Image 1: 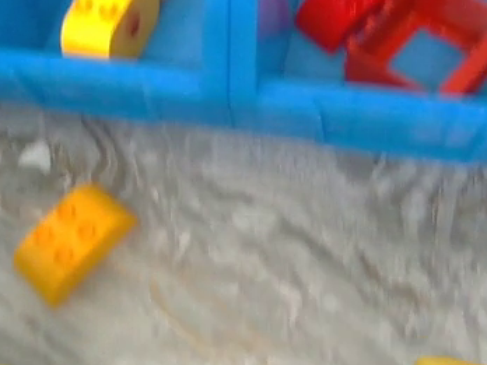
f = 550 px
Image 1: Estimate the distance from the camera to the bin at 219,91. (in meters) 0.248 meters.
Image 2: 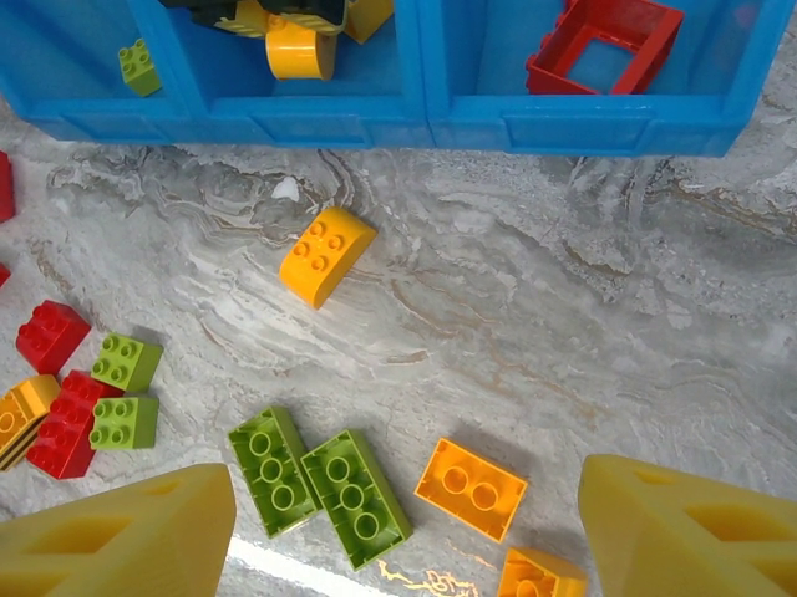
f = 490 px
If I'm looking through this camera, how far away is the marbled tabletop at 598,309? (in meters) 0.267 meters.
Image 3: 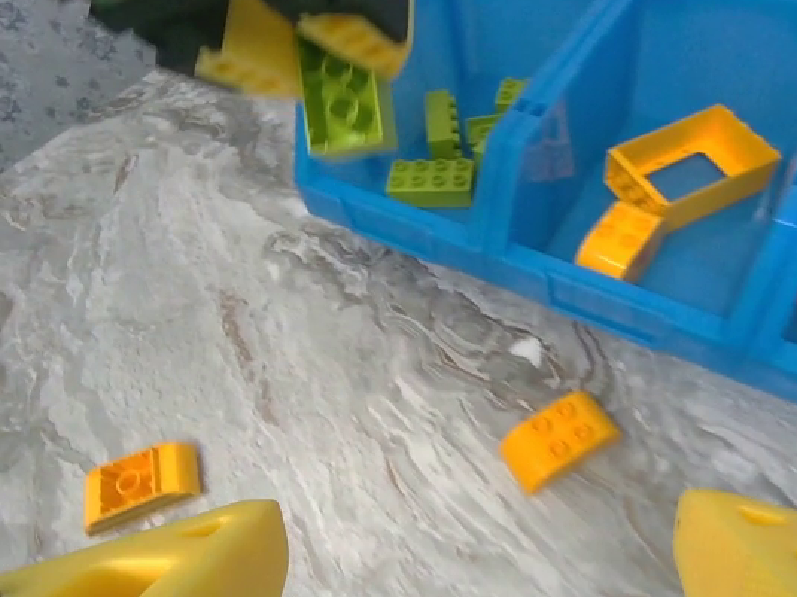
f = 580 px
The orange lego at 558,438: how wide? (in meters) 0.034 meters.
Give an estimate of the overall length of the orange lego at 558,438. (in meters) 0.061 meters.
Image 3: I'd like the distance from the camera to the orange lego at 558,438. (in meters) 0.313 meters.
